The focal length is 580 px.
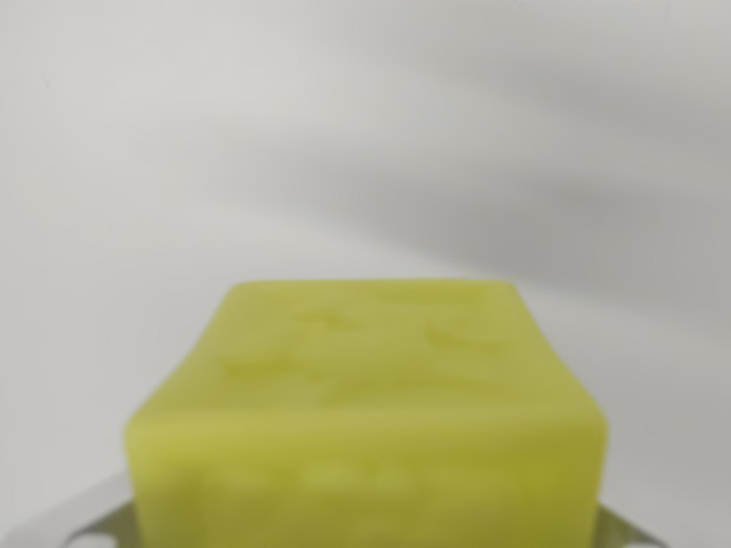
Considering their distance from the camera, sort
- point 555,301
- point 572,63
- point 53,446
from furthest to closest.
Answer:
point 53,446 → point 555,301 → point 572,63

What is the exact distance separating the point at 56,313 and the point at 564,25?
1.044 feet

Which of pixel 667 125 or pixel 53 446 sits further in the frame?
pixel 53 446

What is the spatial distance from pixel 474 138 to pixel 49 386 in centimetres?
28.6

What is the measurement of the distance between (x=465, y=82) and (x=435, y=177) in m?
0.050

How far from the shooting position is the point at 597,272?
1.066 ft

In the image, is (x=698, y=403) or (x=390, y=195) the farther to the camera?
(x=698, y=403)

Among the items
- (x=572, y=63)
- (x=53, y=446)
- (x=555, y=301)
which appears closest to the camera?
(x=572, y=63)

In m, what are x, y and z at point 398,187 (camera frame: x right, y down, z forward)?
(0.013, -0.048, 0.315)

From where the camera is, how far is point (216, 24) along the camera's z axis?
294 mm

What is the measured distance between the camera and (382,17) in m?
0.292

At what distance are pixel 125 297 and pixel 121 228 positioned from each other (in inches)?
1.57

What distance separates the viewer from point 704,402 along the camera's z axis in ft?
1.131

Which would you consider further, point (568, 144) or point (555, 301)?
point (555, 301)

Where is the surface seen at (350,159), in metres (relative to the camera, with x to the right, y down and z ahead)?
(-0.013, -0.063, 0.311)

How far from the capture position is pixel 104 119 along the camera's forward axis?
0.307 meters

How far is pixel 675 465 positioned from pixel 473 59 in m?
0.269

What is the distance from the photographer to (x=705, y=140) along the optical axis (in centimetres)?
30.5

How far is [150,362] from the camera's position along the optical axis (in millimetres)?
343

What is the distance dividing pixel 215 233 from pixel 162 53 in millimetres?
96

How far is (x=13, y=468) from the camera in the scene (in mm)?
363

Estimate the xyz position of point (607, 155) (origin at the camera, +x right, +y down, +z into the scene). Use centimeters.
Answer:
(12.3, -6.4, 30.8)

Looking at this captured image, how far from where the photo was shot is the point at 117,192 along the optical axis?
317 mm
